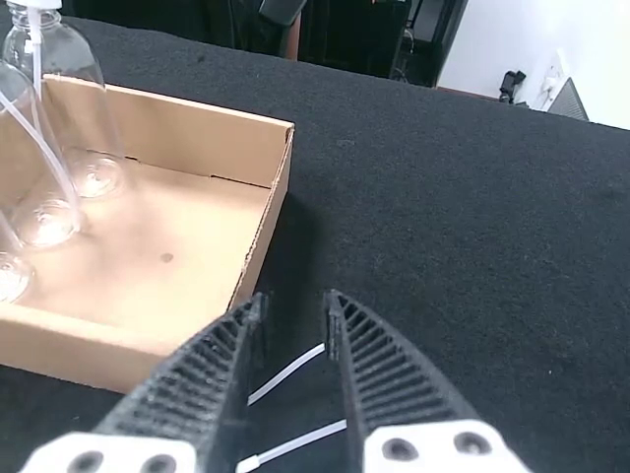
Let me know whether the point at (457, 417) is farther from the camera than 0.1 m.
no
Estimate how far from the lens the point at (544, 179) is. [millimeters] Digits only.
394
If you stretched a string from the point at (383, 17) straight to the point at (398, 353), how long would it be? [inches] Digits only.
64.2
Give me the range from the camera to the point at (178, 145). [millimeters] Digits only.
325
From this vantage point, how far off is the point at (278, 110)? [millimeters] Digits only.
425
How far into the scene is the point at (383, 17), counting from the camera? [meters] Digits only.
1.528
